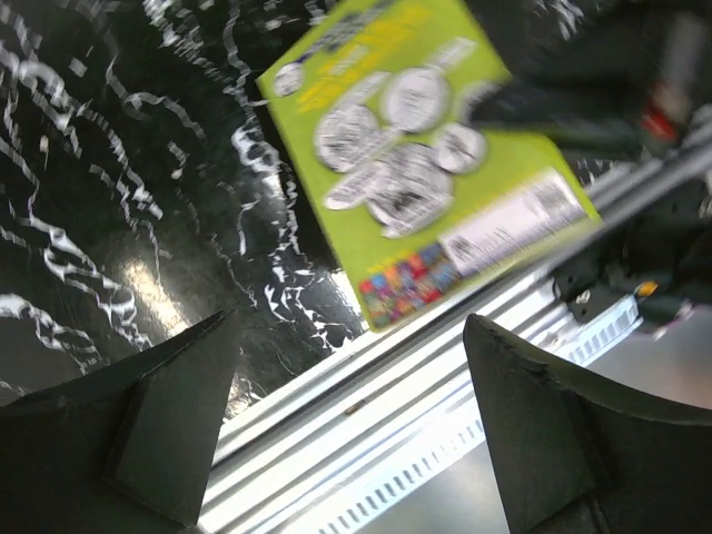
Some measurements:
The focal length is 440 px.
1. What's the camera's distance to pixel [668, 344]?
48.6 cm from the camera.
2. Say which is more distant from the camera: pixel [649, 37] or pixel [69, 241].
The farther one is pixel [69, 241].
3. What distance separates pixel [69, 241] from pixel [183, 241]?
That's roughly 8.0 cm.
